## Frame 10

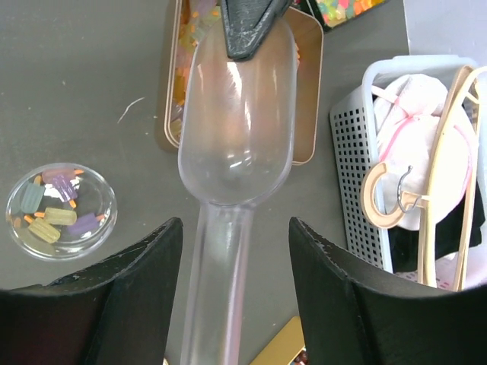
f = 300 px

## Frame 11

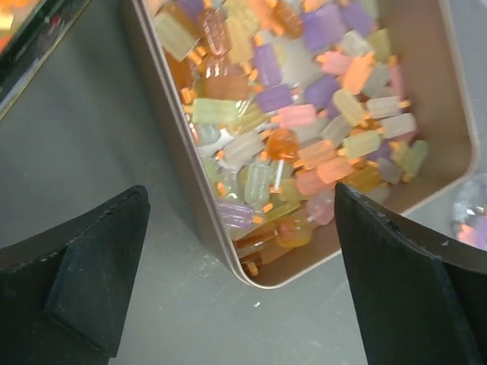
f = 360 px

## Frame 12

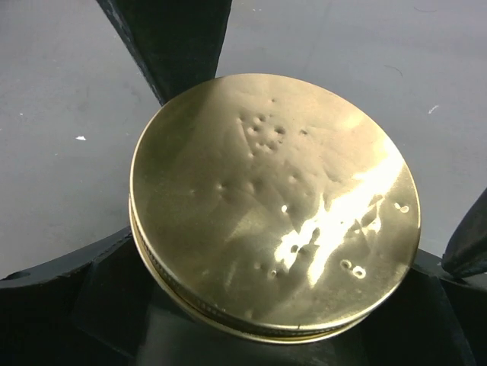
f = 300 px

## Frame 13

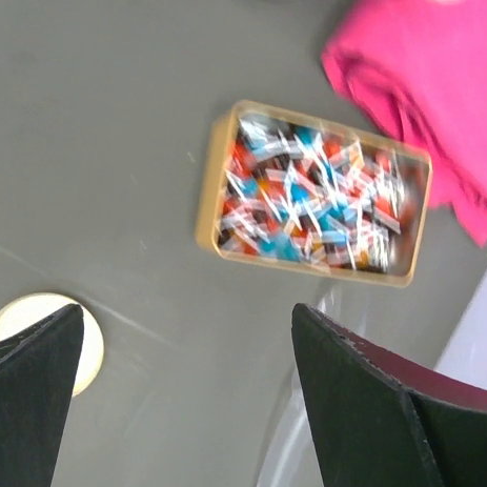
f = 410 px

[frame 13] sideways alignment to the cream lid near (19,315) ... left by 5 inches
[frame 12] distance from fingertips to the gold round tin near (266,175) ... 3 inches
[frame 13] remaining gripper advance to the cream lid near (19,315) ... 3 inches
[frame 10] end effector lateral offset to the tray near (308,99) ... right by 4 inches
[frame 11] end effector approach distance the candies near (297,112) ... 4 inches
